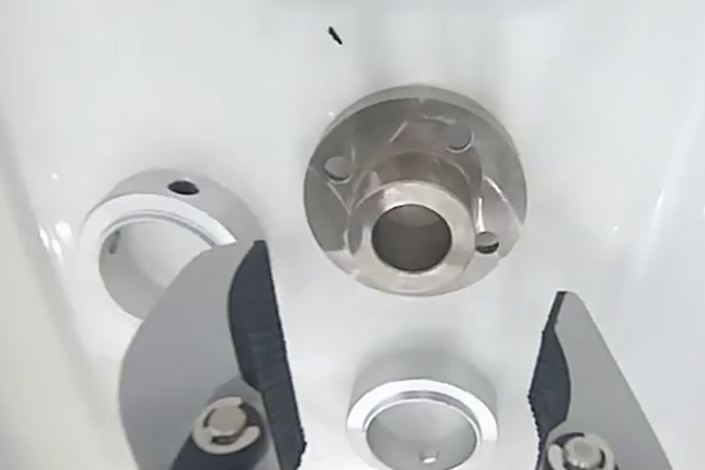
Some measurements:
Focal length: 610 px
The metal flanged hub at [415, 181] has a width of 2.1 inches.
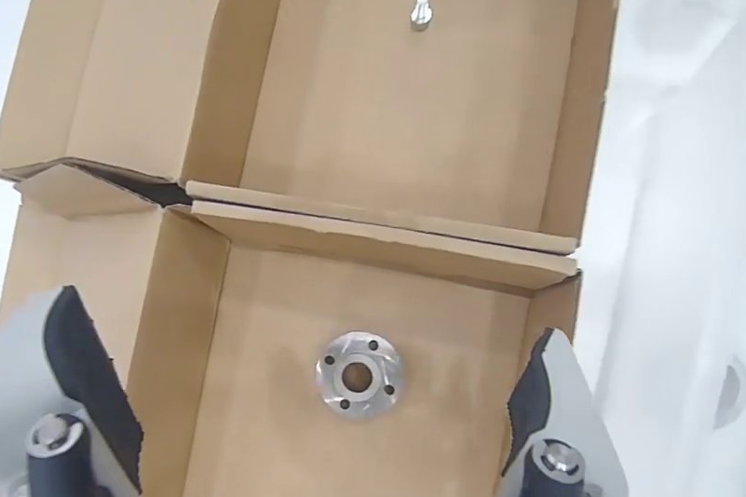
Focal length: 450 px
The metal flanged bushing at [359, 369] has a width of 2.2 inches.
